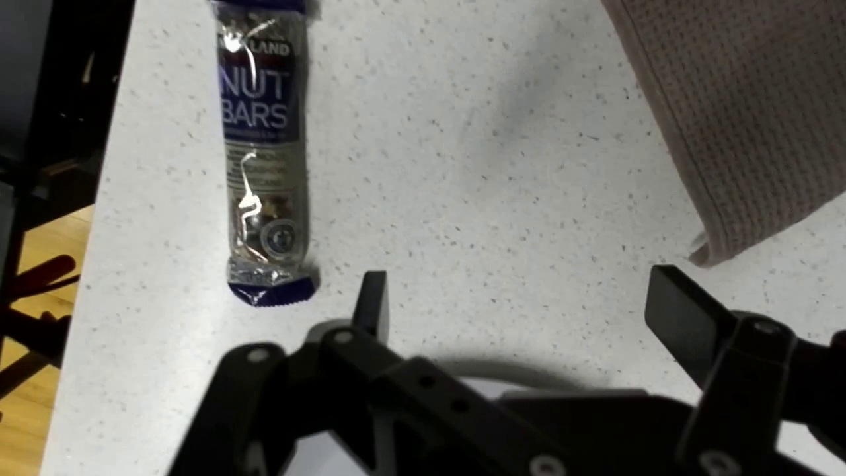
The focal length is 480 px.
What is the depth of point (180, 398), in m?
0.290
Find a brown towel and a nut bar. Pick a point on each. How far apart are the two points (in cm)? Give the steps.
Brown towel: pixel (760, 98), depth ≈ 22.3 cm
Nut bar: pixel (262, 145), depth ≈ 22.0 cm
Offset across the image ≈ 23.1 cm
Depth offset = 22.3 - 22.0 = 0.3 cm
Distance = √(offset across the image² + depth offset²) = √(23.1² + 0.3²) = 23.1 cm
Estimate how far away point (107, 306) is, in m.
0.269
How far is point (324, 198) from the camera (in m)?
0.248
